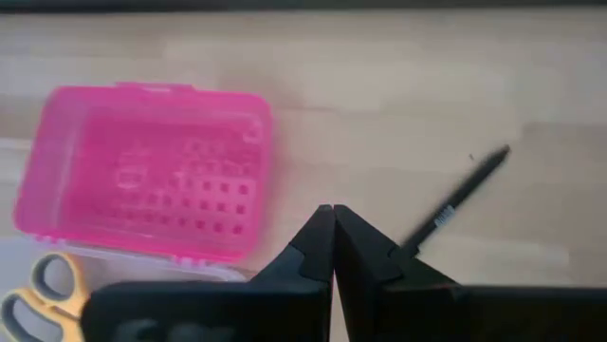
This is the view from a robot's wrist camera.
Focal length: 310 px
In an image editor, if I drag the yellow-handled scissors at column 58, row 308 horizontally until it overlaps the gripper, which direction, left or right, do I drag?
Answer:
right
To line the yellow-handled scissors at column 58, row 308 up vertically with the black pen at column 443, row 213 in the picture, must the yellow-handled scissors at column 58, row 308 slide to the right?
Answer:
yes
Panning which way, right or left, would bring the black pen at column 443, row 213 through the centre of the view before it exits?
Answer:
right
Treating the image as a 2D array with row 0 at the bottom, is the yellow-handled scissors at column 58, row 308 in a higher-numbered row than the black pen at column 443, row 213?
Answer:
no
